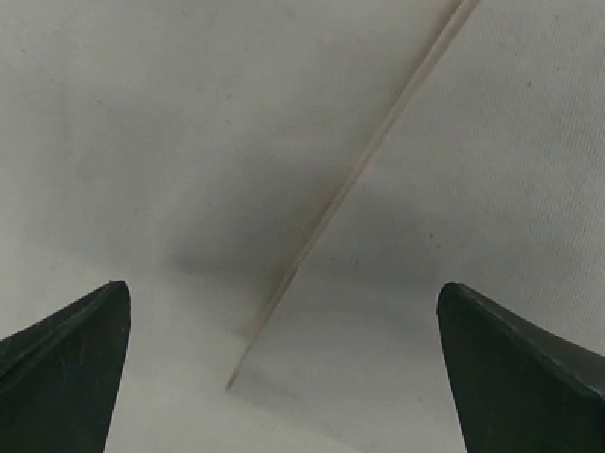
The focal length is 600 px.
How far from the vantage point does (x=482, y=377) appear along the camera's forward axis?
11.6 centimetres

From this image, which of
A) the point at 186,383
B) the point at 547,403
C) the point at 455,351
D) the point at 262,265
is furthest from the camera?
the point at 186,383

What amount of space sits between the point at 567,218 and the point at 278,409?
113 mm

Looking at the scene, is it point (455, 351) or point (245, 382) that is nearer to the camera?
point (455, 351)

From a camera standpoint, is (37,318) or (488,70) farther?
(37,318)

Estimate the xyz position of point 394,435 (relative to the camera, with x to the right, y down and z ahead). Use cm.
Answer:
(3.2, 7.3, 21.1)

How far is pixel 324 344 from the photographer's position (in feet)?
0.64

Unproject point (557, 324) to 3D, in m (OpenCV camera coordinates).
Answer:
(0.080, 0.031, 0.190)

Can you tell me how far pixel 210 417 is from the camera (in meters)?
0.21

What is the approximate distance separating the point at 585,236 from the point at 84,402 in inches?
5.68

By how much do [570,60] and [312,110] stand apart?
6.9 cm

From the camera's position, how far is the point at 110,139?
0.17 metres

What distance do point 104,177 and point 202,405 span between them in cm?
8.8

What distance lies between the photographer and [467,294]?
131 millimetres

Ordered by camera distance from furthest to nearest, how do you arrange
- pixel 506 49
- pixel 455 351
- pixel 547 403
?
pixel 506 49, pixel 455 351, pixel 547 403

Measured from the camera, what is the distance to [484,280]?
0.18 meters

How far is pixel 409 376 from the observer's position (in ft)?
0.66

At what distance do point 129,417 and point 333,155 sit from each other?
121 mm

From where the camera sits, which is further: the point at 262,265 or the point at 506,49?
the point at 262,265

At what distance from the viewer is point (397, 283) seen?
18.6 cm

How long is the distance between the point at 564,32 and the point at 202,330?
0.450 feet

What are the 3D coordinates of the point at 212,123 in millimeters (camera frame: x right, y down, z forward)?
(-25, -28, 165)

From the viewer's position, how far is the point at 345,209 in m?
0.18
